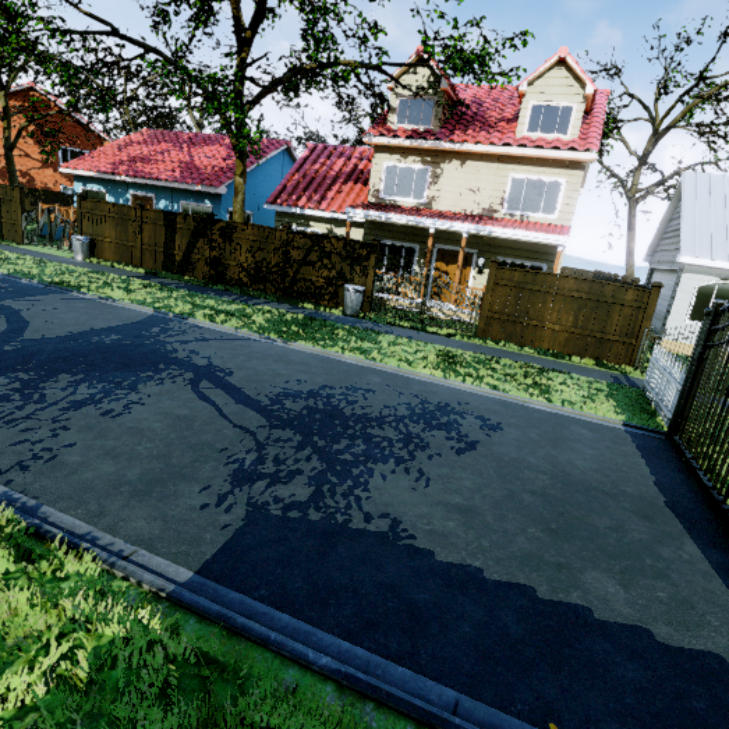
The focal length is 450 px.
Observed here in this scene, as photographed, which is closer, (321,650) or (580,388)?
(321,650)

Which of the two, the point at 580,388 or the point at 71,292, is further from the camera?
the point at 71,292

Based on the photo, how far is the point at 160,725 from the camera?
2575 millimetres

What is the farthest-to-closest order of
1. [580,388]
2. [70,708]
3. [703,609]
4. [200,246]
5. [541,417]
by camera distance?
[200,246] > [580,388] > [541,417] > [703,609] > [70,708]

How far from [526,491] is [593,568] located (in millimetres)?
1324

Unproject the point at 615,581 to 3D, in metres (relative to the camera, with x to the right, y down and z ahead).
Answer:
(2.39, 2.06, 4.15)

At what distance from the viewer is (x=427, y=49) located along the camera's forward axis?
1198 centimetres

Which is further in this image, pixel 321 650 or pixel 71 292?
pixel 71 292

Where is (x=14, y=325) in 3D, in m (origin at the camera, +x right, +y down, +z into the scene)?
(-7.17, -0.82, 9.60)

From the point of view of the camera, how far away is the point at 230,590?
365cm

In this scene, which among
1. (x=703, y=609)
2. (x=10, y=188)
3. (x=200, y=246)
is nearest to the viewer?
(x=703, y=609)

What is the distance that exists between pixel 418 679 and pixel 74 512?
11.2ft

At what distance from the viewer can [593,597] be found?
3934mm

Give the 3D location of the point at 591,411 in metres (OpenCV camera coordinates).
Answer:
(4.60, 0.95, 8.76)

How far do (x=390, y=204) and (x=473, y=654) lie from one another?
17.0 metres

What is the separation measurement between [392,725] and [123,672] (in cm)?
170

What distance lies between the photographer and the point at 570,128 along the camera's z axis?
49.0 feet

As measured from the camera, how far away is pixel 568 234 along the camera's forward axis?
1391 centimetres

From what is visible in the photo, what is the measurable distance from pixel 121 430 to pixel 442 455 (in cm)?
422

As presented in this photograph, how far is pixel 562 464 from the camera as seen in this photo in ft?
21.0

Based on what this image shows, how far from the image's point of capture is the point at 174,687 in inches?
110

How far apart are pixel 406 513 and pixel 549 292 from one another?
33.0 ft

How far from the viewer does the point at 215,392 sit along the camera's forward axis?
24.4 ft
